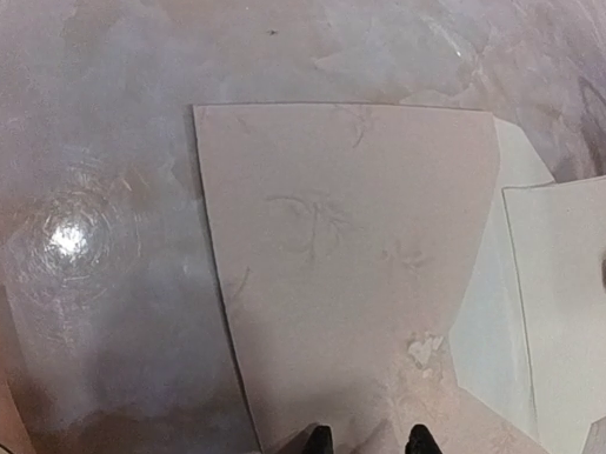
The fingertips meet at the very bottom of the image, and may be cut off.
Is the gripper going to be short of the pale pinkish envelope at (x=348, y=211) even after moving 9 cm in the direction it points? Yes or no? no
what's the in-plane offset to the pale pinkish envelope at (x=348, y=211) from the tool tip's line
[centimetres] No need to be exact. left by 1 cm; up by 4 cm
